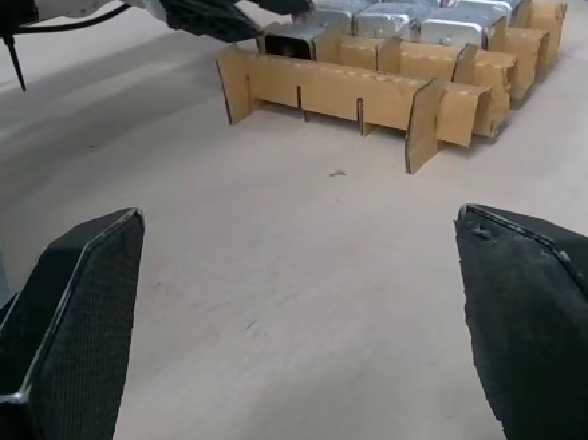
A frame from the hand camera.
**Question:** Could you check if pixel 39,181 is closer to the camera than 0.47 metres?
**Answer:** yes

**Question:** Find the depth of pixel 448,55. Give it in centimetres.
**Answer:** approx. 31 centimetres

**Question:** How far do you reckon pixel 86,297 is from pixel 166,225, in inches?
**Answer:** approx. 8 inches

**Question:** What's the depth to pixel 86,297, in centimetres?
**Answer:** approx. 7 centimetres

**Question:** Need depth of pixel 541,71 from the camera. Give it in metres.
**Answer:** approx. 0.35 metres

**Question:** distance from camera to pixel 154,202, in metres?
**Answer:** approx. 0.30 metres

